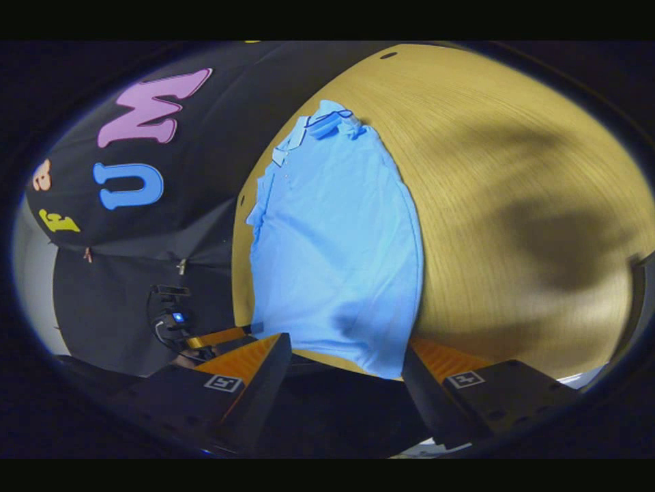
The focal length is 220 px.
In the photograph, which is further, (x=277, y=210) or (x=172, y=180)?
(x=172, y=180)

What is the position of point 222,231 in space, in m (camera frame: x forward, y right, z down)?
(0.985, -0.516, -0.080)

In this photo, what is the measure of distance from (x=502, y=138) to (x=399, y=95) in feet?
0.47

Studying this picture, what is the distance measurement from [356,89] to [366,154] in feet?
0.56

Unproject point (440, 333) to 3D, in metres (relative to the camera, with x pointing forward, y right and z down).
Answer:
(0.138, 0.086, 0.076)

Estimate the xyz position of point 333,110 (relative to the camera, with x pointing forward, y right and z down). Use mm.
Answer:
(288, 7, -247)

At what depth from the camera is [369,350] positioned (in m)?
0.17

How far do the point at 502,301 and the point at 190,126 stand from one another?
2.667ft

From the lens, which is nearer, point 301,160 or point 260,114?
point 301,160

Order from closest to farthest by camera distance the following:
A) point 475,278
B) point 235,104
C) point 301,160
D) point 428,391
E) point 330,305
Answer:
point 428,391 → point 475,278 → point 330,305 → point 301,160 → point 235,104

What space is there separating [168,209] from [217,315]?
767 millimetres

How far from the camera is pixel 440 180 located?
153 mm

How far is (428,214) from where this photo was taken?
0.16 m

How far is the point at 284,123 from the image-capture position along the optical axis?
0.64 metres

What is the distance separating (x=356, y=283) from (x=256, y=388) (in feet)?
0.51

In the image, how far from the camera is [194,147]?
22.90 inches

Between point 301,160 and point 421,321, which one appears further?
point 301,160

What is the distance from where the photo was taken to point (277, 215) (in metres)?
0.42

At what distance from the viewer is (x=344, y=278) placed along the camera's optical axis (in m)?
0.23

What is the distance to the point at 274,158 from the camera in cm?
48.6

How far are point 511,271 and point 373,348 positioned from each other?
13.4cm

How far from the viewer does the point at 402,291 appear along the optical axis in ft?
0.54

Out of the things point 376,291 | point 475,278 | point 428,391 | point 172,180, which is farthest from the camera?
point 172,180
